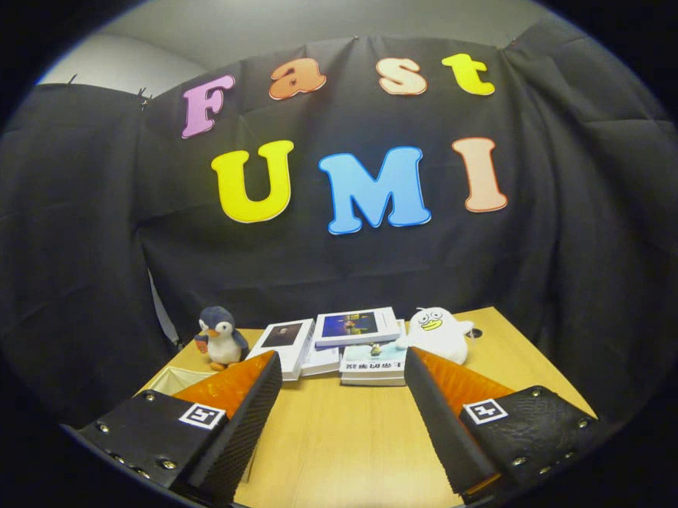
the point at x=376, y=318 range from camera: 68 centimetres
larger camera distance the point at x=172, y=126 or the point at x=314, y=341: the point at x=172, y=126
point-to-point distance the point at x=177, y=365–the point at x=376, y=318: 71 centimetres
camera-nearest of the point at x=249, y=200 and the point at x=513, y=354: the point at x=513, y=354
the point at x=405, y=105 camera depth: 73 centimetres
the point at x=177, y=365 camera range: 66 centimetres
